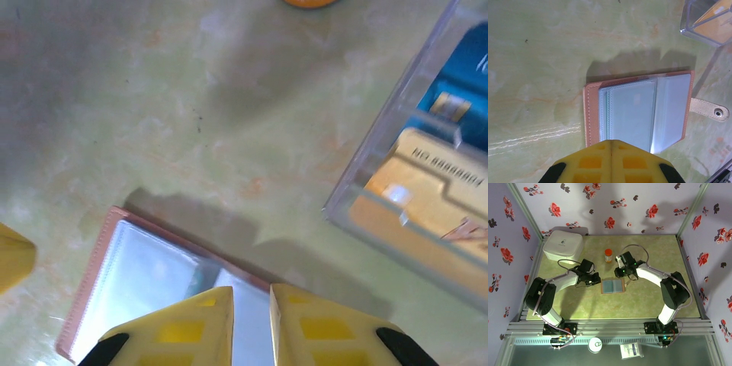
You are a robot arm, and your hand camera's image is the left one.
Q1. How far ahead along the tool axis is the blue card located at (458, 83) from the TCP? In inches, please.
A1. 1.6

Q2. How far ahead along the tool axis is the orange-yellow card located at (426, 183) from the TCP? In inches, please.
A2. 1.4

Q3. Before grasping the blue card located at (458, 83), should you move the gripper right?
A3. Yes

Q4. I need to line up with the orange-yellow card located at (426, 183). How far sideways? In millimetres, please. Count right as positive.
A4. 68

